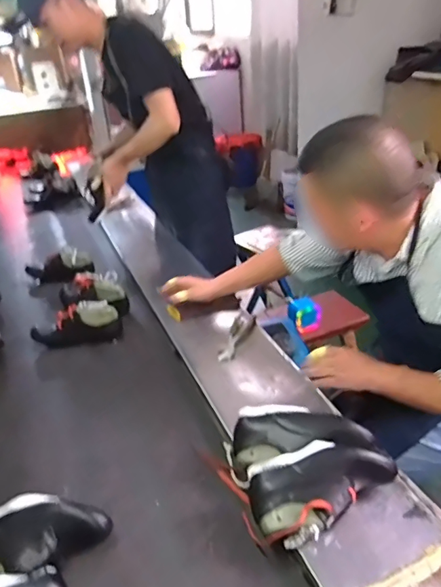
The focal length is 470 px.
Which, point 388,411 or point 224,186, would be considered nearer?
point 388,411

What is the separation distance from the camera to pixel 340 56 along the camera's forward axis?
2.22 m

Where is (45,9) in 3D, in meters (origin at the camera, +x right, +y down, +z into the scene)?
(-0.518, -0.838, 1.386)

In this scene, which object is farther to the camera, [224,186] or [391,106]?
[391,106]

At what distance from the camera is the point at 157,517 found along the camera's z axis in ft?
2.62

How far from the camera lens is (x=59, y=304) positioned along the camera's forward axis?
1443mm

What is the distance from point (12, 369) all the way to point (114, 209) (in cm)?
105.5

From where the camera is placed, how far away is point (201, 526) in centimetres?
79.0

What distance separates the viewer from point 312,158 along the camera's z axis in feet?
2.62

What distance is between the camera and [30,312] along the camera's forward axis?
4.698ft

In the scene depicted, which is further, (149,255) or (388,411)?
(149,255)

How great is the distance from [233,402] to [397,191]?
0.56 meters

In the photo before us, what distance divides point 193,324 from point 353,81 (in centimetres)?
165.5

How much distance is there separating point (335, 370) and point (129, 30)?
1153mm

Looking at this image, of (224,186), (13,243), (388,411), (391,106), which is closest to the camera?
(388,411)

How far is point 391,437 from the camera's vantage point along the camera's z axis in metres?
1.03

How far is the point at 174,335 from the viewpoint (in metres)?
1.23

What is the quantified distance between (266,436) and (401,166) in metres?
0.53

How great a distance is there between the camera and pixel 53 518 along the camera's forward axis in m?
0.76

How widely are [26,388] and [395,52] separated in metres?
2.11

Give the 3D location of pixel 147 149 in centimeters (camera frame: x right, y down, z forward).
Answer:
(-23.0, -45.5, 148.1)

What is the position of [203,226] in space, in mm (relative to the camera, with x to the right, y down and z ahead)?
(-62, -248, 1743)

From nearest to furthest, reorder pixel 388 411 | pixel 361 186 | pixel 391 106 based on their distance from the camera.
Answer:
1. pixel 361 186
2. pixel 388 411
3. pixel 391 106
